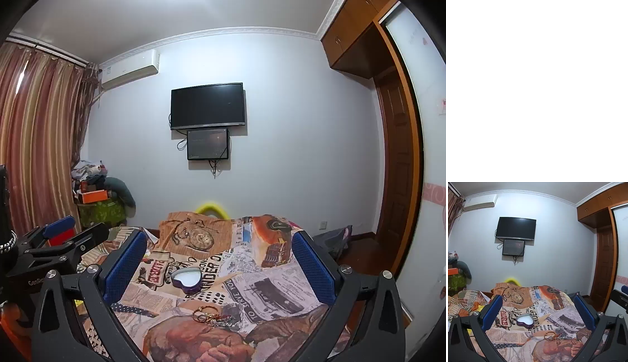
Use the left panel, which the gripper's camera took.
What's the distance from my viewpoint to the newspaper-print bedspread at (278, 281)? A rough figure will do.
Roughly 44 cm from the viewpoint.
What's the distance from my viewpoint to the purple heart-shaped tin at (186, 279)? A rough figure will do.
Roughly 47 cm from the viewpoint.
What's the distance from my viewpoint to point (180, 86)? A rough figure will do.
Roughly 161 cm from the viewpoint.
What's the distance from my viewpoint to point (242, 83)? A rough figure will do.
Roughly 145 cm from the viewpoint.
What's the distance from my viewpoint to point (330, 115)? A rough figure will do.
Roughly 142 cm from the viewpoint.
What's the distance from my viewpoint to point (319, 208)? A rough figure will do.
Roughly 158 cm from the viewpoint.
